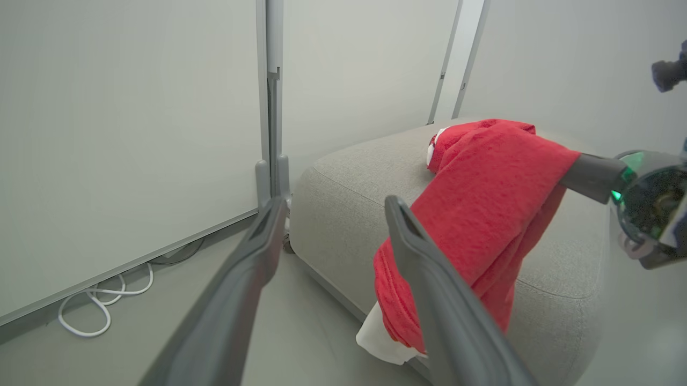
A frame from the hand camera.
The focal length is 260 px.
- depth order the hanging garment at <494, 188> vs the spot at pixel <251, 173> - farther: spot at pixel <251, 173>
- range the spot at pixel <100, 319> to the hanging garment at <494, 188> (inches): 31.5
- true distance the spot at pixel <274, 59> to the spot at pixel <501, 296> (inches): 28.1
- distance the spot at pixel <251, 173> to the spot at pixel <465, 107> (inches): 48.5
